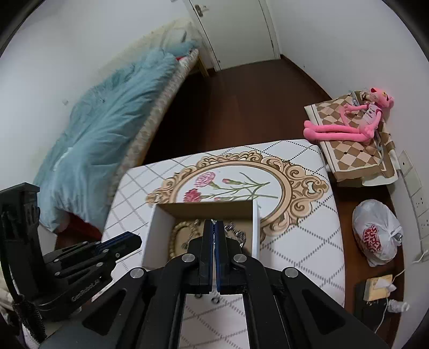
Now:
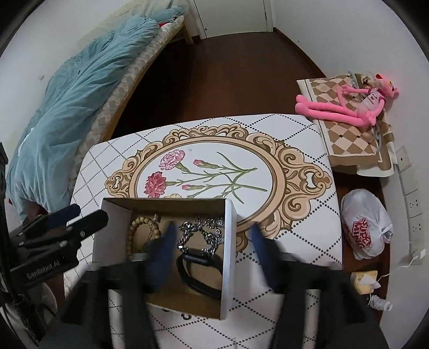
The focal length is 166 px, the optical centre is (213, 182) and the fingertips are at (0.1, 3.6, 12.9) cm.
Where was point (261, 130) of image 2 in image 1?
[272, 154]
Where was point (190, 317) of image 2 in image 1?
[218, 301]
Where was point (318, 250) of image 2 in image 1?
[321, 239]
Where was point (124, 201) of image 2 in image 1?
[173, 206]
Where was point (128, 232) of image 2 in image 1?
[171, 235]
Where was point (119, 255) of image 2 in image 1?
[163, 253]
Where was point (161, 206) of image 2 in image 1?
[202, 211]
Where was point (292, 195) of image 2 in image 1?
[297, 200]
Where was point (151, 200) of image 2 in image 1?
[195, 204]
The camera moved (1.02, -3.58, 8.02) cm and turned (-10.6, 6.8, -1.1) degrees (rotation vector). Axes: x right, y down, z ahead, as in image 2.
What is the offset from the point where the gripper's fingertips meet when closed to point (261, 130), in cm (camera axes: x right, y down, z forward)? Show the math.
Same point in image 1: (272, 154)
Lens distortion: small
With the camera's turn undone = (272, 154) rotated by (10.6, -6.8, 1.1) degrees = (254, 124)
Shift in x = 254 - 261 = -7 px, too small to triangulate
Estimated depth: about 25.8 cm
Right of the camera: about 8.0 cm
Down from the camera: about -8.7 cm
From the fingertips = (right, down, depth) - fingertips = (8.0, -8.7, 25.8) - (0.1, 3.6, 12.9) = (7.9, -12.3, 12.9) cm
Between the fingers? no
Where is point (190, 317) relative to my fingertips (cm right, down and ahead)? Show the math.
Same point in image 1: (218, 301)
Lens distortion: too large to triangulate
Estimated depth: about 17.2 cm
Right of the camera: about -3.2 cm
Down from the camera: about 18.6 cm
From the fingertips = (right, down, depth) - fingertips = (-3.2, 18.6, 17.2) - (0.1, 3.6, 12.9) = (-3.3, 15.0, 4.3) cm
Between the fingers? no
